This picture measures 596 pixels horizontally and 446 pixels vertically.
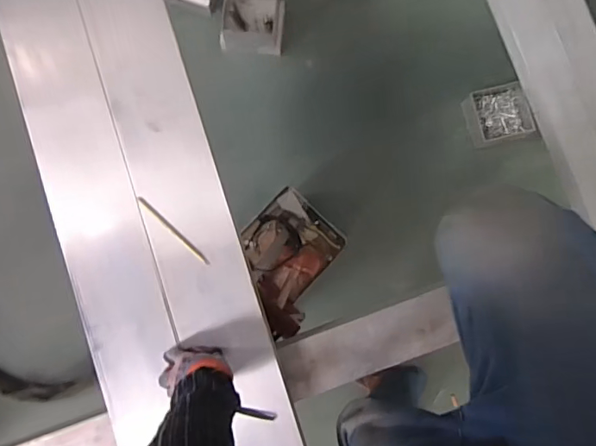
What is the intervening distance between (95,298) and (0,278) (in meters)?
0.706

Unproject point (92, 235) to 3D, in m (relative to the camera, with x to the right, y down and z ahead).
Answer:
(-0.355, 0.023, 0.829)

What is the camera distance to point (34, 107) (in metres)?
0.849

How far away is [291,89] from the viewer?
1478 mm

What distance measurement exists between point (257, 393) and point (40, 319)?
84.2 centimetres

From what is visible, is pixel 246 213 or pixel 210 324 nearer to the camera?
pixel 210 324

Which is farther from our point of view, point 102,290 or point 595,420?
point 102,290

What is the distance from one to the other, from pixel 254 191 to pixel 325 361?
76.0cm

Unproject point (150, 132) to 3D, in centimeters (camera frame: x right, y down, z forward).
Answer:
(-25.9, -15.9, 84.6)

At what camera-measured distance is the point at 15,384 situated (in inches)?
54.18

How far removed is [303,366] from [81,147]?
1.811 feet

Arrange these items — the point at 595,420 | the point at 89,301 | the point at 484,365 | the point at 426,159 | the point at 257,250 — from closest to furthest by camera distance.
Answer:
the point at 595,420, the point at 484,365, the point at 89,301, the point at 257,250, the point at 426,159

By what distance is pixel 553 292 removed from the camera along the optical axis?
419 mm

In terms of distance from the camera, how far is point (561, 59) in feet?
2.788

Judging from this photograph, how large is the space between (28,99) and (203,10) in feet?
2.362

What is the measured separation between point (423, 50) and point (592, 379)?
1.202m

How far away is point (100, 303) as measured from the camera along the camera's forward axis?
818 mm

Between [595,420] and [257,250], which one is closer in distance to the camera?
[595,420]

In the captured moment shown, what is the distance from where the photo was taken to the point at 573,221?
0.438 m

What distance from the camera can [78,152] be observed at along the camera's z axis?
0.840 m

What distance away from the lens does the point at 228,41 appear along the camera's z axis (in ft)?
4.702

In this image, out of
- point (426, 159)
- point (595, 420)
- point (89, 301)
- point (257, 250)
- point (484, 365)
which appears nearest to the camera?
point (595, 420)

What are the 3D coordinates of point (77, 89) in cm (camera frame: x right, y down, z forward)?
(-39.4, -23.8, 85.9)
